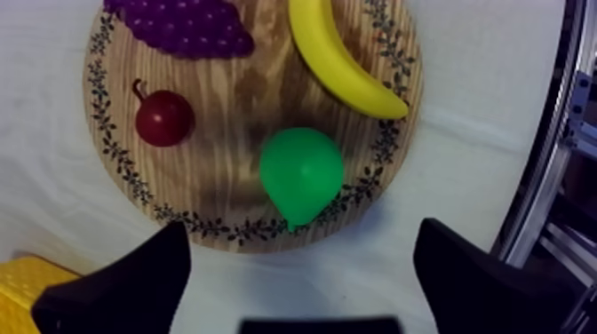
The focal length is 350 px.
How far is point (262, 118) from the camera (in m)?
0.314
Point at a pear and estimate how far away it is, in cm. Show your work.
Location: (300, 173)
Edge pixels: (280, 132), (324, 208)
Apparent size = √((324 - 280)² + (208 - 132)²) = 88 px
True size ≈ 7.3 cm
Distance from the camera = focal length × true size / apparent size = 350 × 7.3 / 88 = 29.0 cm
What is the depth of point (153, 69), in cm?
30.6
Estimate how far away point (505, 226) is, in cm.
33.0
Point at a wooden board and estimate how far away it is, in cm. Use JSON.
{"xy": [223, 133], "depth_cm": 32.0}
